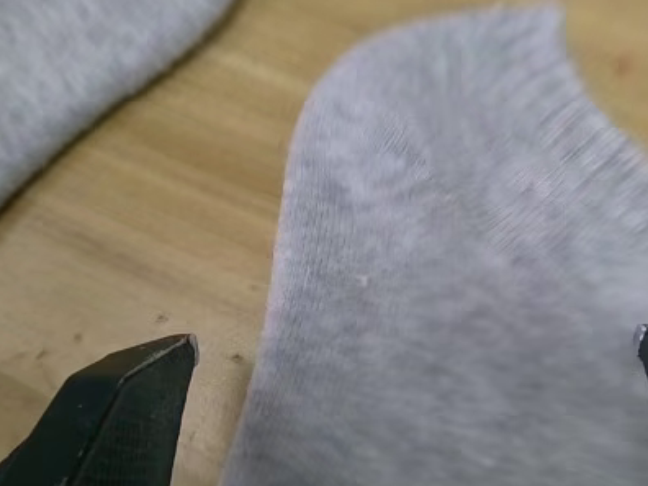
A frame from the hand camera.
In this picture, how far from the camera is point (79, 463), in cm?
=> 6.4 cm
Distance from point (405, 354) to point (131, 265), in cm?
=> 5.6 cm
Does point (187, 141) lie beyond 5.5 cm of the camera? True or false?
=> true
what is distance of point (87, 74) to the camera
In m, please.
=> 0.136 m
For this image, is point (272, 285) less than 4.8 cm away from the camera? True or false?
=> false
